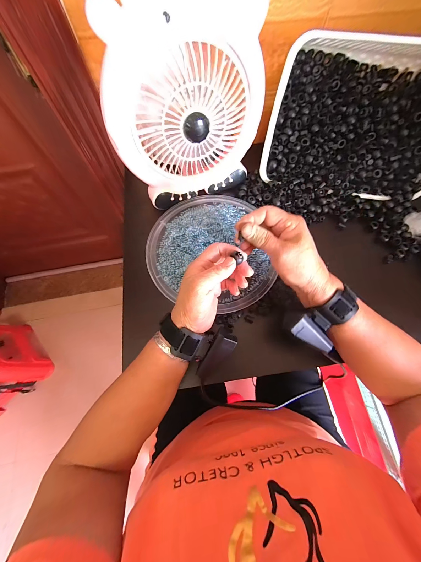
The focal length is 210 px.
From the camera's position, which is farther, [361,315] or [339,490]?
[361,315]

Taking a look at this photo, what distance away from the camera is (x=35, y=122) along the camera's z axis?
553 millimetres

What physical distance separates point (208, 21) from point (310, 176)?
278mm

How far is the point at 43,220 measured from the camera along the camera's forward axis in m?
0.854

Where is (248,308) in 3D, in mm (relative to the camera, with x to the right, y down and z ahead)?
(64, 47, 361)

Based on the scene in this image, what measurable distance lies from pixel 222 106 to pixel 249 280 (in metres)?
0.269

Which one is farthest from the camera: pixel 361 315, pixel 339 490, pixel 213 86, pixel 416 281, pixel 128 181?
pixel 128 181

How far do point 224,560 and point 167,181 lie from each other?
1.497 ft

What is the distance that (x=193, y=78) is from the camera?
11.02 inches

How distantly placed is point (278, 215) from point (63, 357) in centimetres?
138.6

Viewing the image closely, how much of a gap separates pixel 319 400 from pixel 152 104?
59.8 centimetres

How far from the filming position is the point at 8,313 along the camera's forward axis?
1113 mm

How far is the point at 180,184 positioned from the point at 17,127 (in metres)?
0.518

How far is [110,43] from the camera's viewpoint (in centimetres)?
23.9

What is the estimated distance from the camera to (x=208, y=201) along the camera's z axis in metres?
0.428

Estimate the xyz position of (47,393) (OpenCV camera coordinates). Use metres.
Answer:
(-0.832, 0.574, 1.084)

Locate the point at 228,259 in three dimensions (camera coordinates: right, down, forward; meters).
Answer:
(0.022, -0.027, 0.265)

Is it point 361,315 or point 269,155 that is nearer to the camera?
point 361,315

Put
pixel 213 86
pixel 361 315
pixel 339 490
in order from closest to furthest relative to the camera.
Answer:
pixel 339 490
pixel 361 315
pixel 213 86

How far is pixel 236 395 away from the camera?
1.017m

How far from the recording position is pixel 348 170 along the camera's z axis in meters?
0.411

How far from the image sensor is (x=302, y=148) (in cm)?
40.4

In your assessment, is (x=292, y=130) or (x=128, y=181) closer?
(x=292, y=130)
